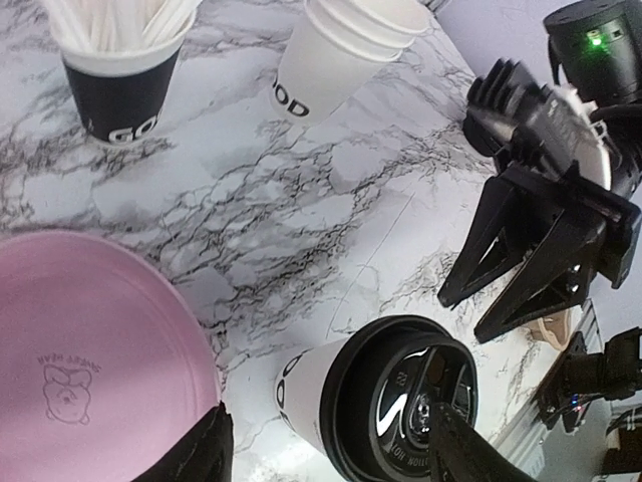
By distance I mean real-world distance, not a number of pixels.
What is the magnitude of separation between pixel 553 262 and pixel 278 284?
7.26 inches

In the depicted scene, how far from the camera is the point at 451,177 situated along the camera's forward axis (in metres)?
0.393

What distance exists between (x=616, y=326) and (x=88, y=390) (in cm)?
80.8

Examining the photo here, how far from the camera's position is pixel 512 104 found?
0.101 m

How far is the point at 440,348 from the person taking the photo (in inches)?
5.45

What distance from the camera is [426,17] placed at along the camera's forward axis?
0.678ft

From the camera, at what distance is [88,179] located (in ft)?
0.664

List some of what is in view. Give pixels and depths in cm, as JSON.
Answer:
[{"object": "pink plate", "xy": [90, 371], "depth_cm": 16.7}]

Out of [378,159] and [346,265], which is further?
[378,159]

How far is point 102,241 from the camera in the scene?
17.3cm

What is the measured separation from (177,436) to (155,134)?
22.3 cm

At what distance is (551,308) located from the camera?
164 millimetres

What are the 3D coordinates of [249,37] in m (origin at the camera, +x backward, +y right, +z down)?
(-0.313, -0.085, -0.227)

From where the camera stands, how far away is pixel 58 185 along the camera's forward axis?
19.0cm

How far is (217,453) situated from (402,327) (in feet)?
0.320

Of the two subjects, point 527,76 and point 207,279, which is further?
point 207,279

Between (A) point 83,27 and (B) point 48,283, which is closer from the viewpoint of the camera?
(A) point 83,27

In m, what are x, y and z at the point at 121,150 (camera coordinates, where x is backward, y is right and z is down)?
(-0.220, -0.157, -0.075)
